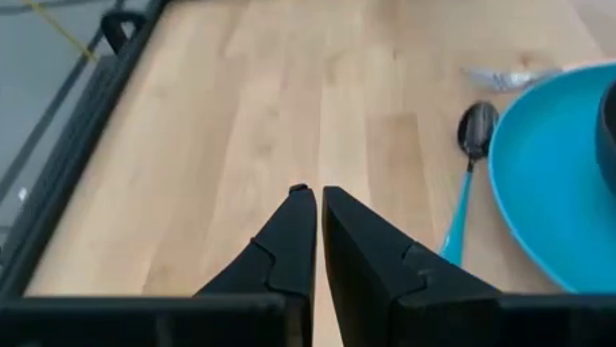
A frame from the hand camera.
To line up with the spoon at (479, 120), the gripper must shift right.
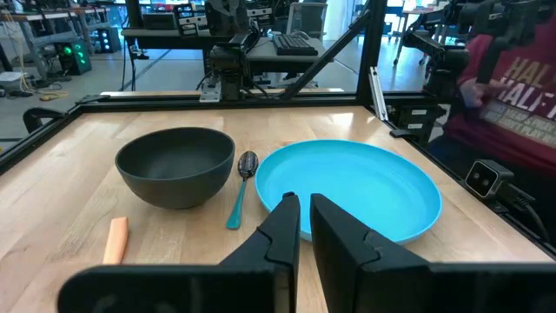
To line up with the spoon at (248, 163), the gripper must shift left.
